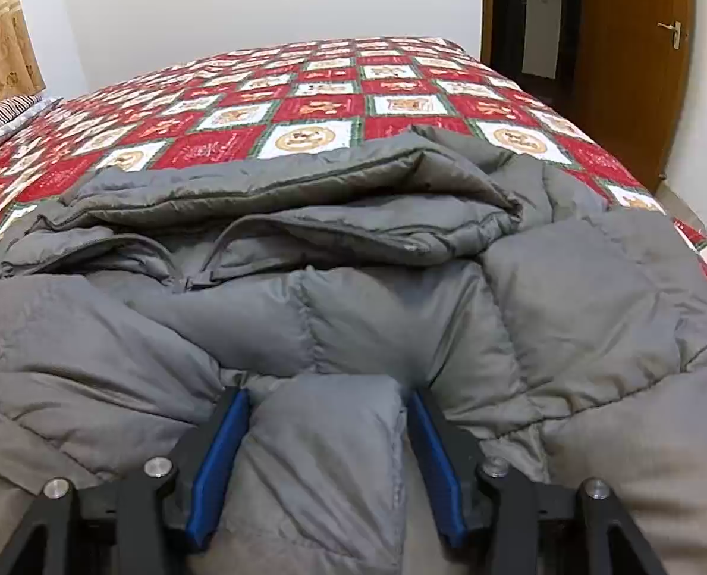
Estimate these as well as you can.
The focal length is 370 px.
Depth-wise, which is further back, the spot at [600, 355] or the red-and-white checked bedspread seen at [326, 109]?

the red-and-white checked bedspread seen at [326, 109]

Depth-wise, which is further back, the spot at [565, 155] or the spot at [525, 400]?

the spot at [565, 155]

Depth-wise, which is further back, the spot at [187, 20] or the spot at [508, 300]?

the spot at [187, 20]

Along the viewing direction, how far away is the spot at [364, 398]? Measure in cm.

about 9.6 cm

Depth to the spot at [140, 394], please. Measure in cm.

about 9.4 cm

